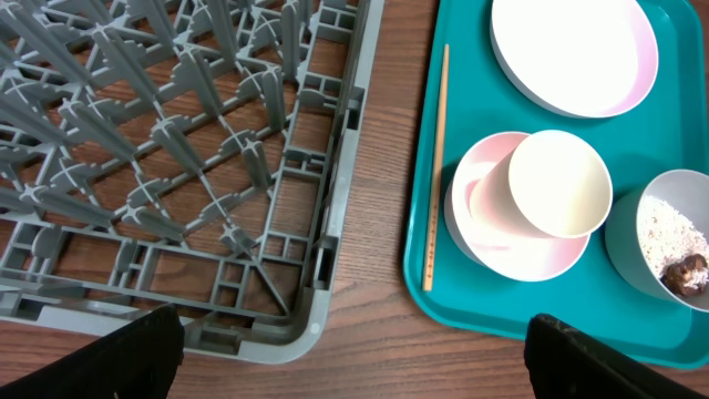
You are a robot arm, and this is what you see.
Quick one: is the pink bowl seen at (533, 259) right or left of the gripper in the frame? Right
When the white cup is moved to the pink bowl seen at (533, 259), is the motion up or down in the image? Down
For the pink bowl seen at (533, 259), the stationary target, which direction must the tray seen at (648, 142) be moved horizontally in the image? Left
